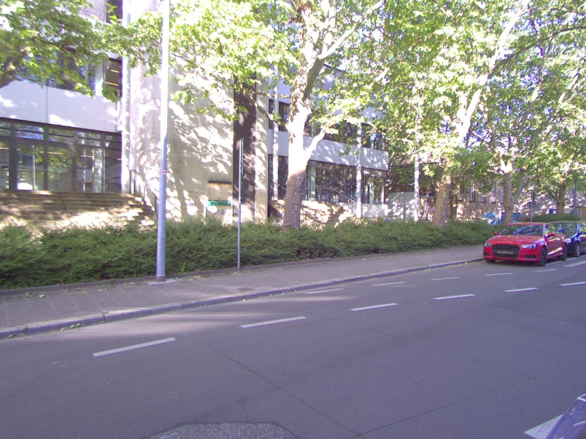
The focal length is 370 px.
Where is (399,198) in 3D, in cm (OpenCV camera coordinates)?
(1267, -247, 4429)

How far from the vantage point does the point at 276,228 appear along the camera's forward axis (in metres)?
12.0

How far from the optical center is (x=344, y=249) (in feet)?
40.7

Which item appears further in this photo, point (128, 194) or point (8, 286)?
point (128, 194)

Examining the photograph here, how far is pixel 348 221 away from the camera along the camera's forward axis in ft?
47.9

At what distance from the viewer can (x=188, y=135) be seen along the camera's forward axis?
55.6 ft

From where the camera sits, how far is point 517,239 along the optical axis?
12.3m

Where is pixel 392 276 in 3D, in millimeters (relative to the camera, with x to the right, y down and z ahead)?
(2598, 1432, 9769)

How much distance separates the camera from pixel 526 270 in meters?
10.9

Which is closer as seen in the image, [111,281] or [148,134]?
[111,281]

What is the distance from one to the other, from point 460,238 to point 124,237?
14397 millimetres

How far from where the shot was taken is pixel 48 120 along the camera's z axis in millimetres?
17500

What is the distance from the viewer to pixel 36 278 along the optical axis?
6821mm

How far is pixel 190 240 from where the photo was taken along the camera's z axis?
30.7 feet

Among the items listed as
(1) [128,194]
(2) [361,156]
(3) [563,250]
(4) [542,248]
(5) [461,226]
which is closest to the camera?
(4) [542,248]

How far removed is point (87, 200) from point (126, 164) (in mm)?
2421

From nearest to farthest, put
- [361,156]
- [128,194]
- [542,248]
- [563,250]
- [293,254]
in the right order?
1. [293,254]
2. [542,248]
3. [563,250]
4. [128,194]
5. [361,156]

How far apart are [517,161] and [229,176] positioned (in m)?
18.5

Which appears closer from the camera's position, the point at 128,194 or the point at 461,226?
the point at 128,194

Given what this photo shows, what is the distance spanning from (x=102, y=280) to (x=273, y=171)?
14770mm

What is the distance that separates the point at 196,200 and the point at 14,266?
36.0 feet

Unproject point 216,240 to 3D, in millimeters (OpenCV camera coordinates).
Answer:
(-2003, 523, 9723)

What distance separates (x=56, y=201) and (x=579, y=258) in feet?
64.4
